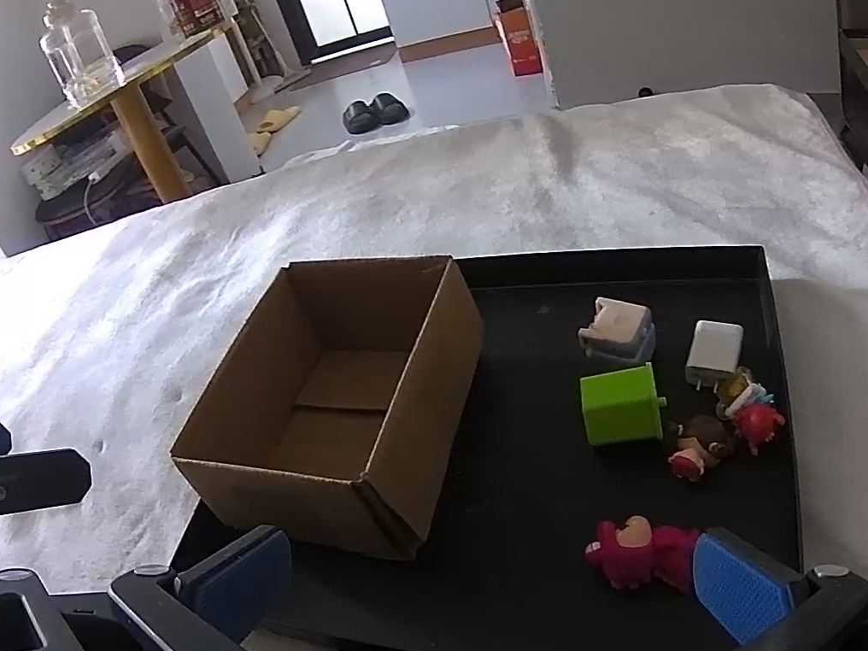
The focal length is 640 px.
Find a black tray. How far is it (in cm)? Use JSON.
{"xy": [540, 583], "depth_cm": 33.9}
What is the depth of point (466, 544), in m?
0.367
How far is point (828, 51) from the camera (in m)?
1.369
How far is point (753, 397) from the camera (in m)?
0.362
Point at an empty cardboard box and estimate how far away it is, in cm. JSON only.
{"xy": [335, 395], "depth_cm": 47.0}
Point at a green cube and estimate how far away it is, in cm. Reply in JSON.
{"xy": [620, 404], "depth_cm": 36.0}
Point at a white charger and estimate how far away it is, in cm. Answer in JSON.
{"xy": [713, 349], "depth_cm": 40.4}
